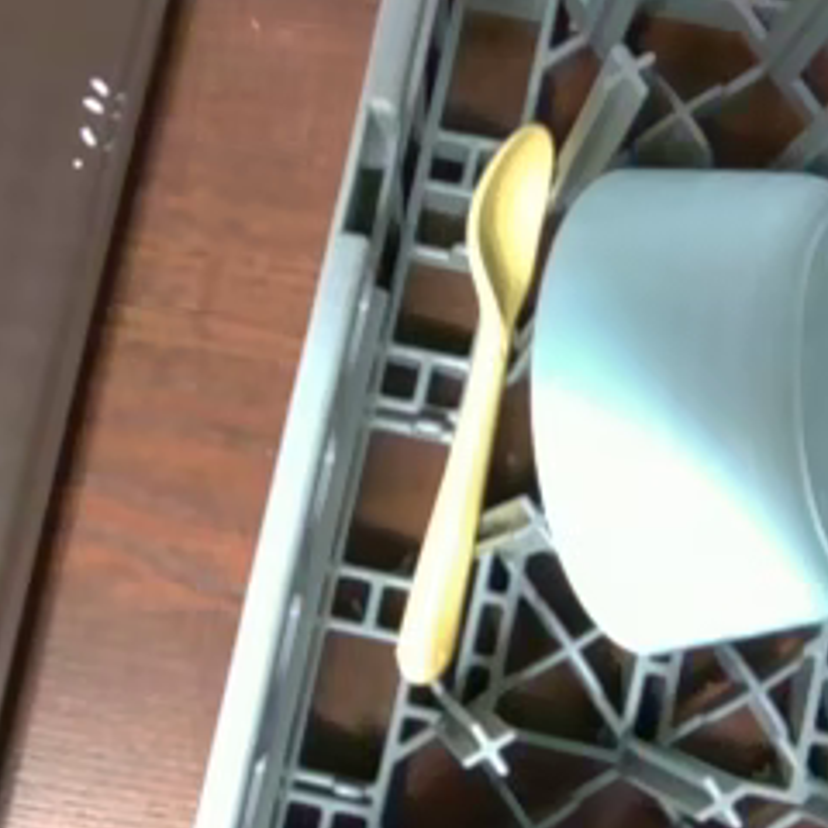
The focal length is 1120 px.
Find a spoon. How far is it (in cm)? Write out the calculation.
Position in the image: (508, 201)
Edge pixels: (413, 682), (524, 130)
Span in the image = √((524 − 413)² + (682 − 130)²) = 563 px
Physical span ≈ 15.7 cm
Distance = focal length × physical span ÷ span in the image = 1120 × 15.7 ÷ 563 = 31.2 cm
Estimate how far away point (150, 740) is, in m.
0.346
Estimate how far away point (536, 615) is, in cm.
32.7
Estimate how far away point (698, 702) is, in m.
0.325
